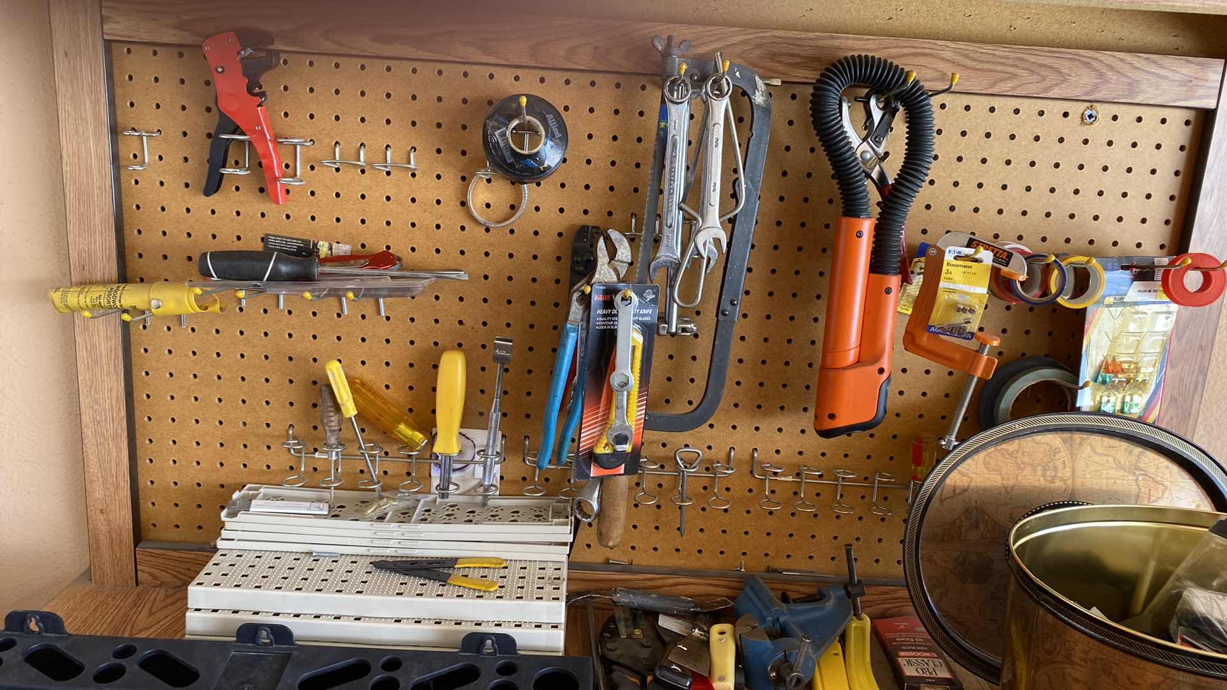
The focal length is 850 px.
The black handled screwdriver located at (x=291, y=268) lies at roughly 84 centimetres from the camera.
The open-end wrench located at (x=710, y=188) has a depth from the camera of 83 centimetres.
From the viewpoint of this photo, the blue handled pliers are 85 centimetres away.
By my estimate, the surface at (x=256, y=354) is 94 centimetres from the camera.
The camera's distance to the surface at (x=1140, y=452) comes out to 89 centimetres.
